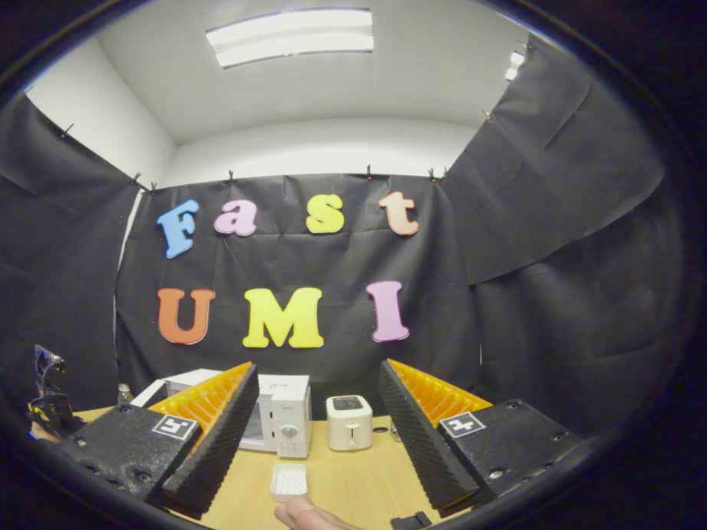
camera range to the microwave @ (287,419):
46.8 cm
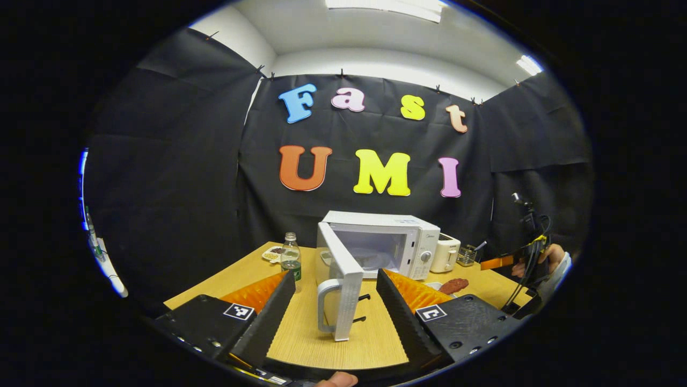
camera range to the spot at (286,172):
91.7 cm
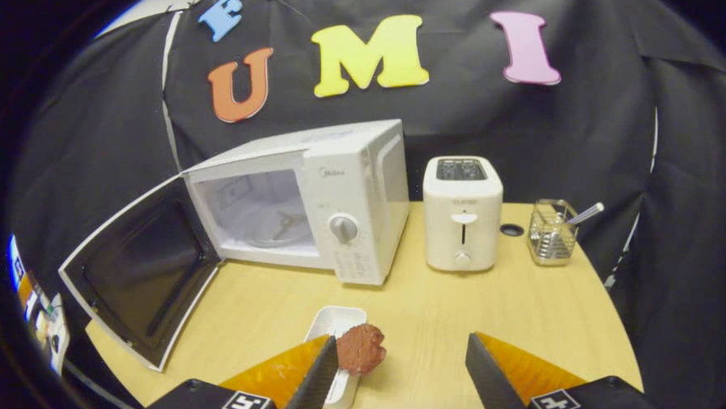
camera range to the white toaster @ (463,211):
37.8 cm
